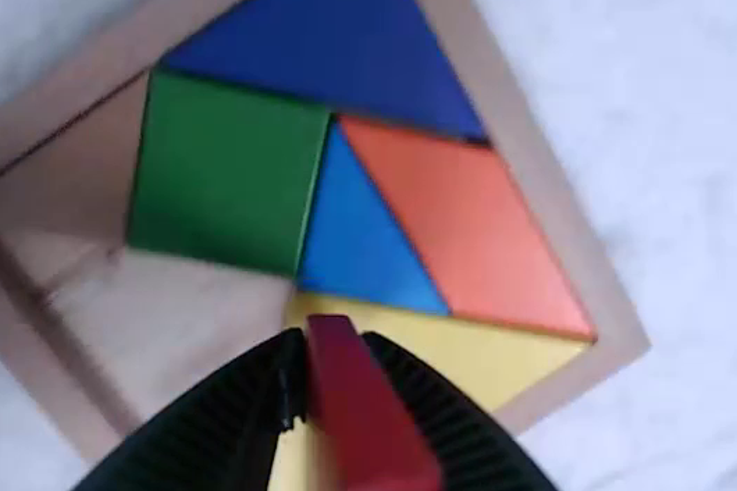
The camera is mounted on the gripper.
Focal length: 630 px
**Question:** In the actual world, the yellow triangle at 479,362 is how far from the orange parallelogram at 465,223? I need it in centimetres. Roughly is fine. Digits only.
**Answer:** 4

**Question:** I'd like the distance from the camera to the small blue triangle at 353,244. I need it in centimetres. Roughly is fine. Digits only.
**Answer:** 15

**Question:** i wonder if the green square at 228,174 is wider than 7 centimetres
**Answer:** No.

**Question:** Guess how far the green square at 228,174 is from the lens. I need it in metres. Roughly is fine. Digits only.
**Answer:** 0.14

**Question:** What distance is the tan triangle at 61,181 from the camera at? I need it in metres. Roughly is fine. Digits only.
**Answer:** 0.14

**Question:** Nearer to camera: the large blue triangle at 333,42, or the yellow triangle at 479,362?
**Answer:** large blue triangle

